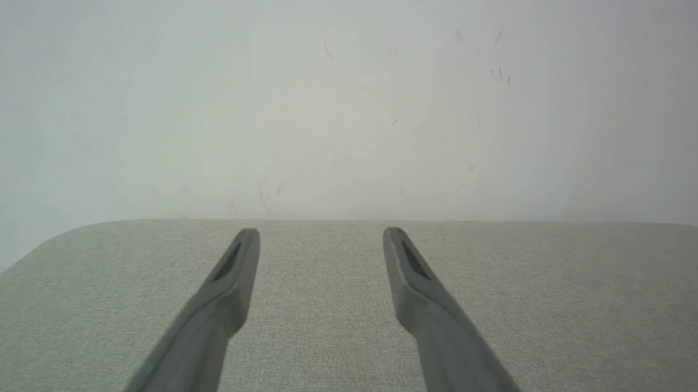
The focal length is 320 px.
From where this photo was taken, how far away is the surface at [292, 359]? No need to be exact. 10 inches
From the camera, how far is the surface at [559, 270]? No need to be exact. 15 inches
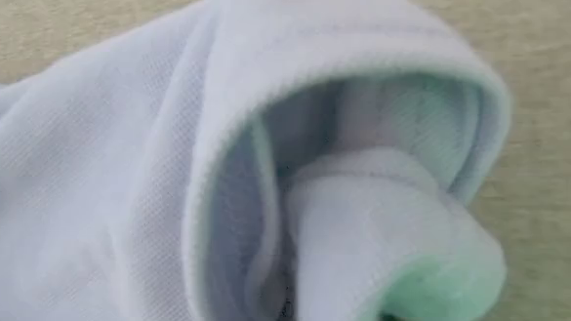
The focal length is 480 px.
From where this photo was taken, how far away is the surface at [548, 291]? No need to be exact. 4 inches
From the camera, how far is the surface at [548, 16]? No need to be exact. 4 inches
